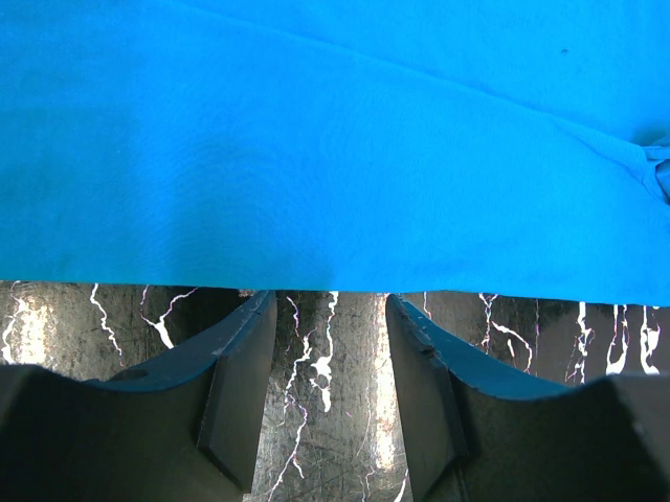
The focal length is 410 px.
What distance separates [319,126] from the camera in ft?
0.648

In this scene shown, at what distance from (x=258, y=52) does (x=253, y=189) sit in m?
0.064

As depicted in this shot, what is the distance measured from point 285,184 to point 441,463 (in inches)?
5.47

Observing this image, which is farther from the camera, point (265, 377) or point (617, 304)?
point (617, 304)

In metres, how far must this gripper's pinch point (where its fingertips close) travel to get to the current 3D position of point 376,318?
0.065

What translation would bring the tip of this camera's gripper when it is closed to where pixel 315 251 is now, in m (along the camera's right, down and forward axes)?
(-0.008, -0.021, 0.044)

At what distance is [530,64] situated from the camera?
258 millimetres

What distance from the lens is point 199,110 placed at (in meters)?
0.175

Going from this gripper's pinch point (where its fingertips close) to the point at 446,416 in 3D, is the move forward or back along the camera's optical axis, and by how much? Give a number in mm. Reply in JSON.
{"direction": "back", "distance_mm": 72}

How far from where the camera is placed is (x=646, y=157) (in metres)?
0.286

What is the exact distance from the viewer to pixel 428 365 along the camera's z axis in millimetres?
90

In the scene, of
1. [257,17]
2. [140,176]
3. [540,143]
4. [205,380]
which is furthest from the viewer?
[540,143]

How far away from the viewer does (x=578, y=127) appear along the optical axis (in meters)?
0.270

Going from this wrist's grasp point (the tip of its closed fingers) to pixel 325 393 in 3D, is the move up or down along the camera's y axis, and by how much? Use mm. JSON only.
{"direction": "down", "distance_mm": 48}

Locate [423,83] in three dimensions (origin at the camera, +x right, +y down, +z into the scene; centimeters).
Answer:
(4.8, -9.5, 22.4)

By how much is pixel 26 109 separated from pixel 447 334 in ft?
0.551

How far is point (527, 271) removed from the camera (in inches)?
9.64

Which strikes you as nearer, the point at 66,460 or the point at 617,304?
the point at 66,460

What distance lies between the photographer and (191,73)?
17.5 centimetres

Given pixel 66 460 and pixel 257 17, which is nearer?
pixel 66 460

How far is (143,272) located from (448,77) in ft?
0.625

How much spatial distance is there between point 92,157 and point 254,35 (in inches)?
3.57

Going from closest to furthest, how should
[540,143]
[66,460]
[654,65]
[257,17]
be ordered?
[66,460] → [257,17] → [540,143] → [654,65]

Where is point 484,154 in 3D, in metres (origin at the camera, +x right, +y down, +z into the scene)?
(0.086, -0.059, 0.238)

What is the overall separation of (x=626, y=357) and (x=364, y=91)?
26.1cm

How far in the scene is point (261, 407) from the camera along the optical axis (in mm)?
127

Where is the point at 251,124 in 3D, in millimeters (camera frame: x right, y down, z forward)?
(-38, -59, 184)
